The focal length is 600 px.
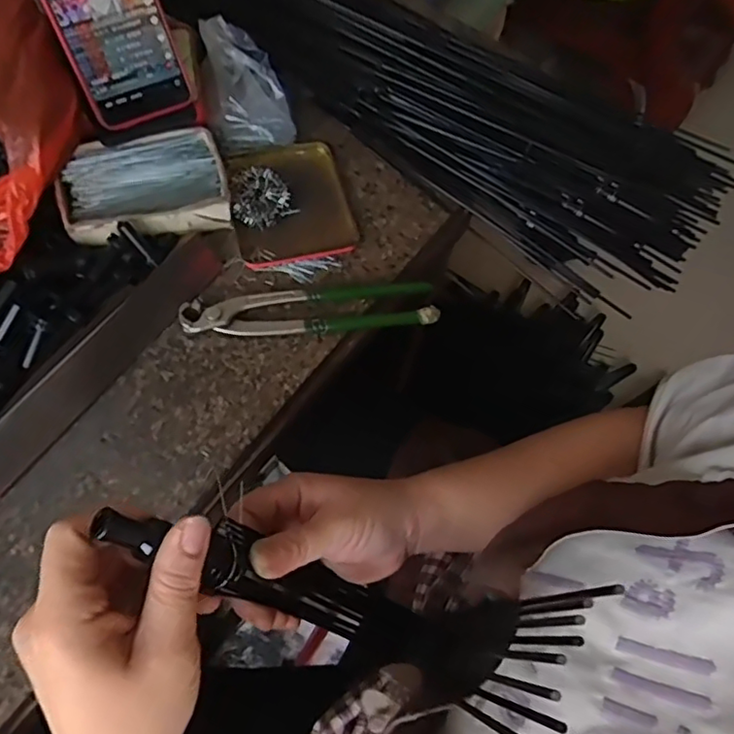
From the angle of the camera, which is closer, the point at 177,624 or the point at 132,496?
the point at 177,624

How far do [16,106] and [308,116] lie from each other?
0.830 ft

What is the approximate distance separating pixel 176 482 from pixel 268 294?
0.157 meters

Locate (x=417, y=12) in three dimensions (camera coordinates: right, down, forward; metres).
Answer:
(0.056, -0.388, 0.652)

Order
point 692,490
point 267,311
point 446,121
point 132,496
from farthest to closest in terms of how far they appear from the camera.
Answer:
point 446,121 > point 267,311 > point 132,496 > point 692,490

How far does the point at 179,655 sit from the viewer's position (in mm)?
241

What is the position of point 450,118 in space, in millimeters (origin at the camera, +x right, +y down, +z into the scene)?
(74, -220, 529)

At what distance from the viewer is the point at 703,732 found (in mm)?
208

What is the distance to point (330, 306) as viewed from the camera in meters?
0.486

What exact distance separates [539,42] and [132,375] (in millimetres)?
1299

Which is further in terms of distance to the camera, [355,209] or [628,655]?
[355,209]

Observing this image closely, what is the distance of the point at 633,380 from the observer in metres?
1.371

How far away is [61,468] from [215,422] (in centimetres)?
10.7

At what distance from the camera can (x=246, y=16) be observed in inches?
21.72

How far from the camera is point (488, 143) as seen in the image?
0.525 m

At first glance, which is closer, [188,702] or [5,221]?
[188,702]

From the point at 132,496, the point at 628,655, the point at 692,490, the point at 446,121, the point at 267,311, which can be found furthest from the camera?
the point at 446,121

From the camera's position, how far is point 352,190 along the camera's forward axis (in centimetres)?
54.3

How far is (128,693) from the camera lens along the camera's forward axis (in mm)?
226

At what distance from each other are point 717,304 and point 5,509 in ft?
5.913

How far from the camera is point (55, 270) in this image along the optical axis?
1.449 ft

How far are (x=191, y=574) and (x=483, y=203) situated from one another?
0.409m

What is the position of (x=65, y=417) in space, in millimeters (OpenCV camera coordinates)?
(-210, 35, 415)
